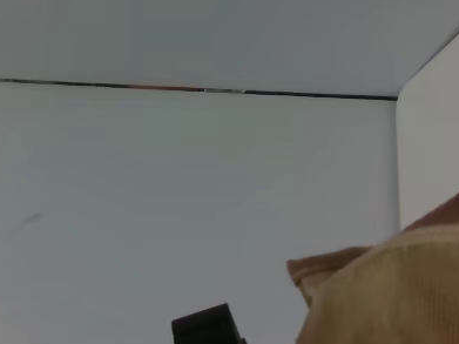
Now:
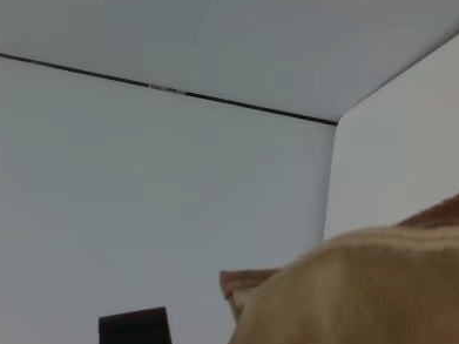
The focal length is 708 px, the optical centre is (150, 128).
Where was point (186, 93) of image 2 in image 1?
[243, 92]
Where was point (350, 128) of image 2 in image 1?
[409, 102]
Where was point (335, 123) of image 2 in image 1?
[394, 98]
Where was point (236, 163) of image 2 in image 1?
[300, 152]
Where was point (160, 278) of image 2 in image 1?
[241, 275]
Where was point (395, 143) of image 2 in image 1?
[455, 111]
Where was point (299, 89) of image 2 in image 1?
[352, 71]
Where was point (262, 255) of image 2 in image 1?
[339, 239]
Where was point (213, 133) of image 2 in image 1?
[272, 126]
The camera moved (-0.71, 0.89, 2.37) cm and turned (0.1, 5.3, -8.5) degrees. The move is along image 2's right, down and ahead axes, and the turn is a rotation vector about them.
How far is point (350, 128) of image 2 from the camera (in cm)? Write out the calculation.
Match in image 1: (409, 102)
Lens distortion: small
With the camera's turn undone = (409, 102) rotated by (-0.1, -5.3, 8.5) degrees = (338, 137)
Disparity in x = 338 - 350 = -12 px
Pixels from centre = 338 - 150 = 188 px
Depth = (focal length * move right - pixels from centre * move ahead) / disparity = (708 * (-0.71) - 188 * 2.37) / (-12) = (-502.68 - 445.56) / (-12) = -948.24 / (-12) = 79.0 cm
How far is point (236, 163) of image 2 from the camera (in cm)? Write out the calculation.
Match in image 1: (300, 152)
Lens distortion: small
With the camera's turn undone = (300, 152) rotated by (-0.1, -5.3, 8.5) degrees = (228, 170)
Disparity in x = 228 - 236 = -8 px, too small to triangulate
Estimated depth ≈ 81.3 cm
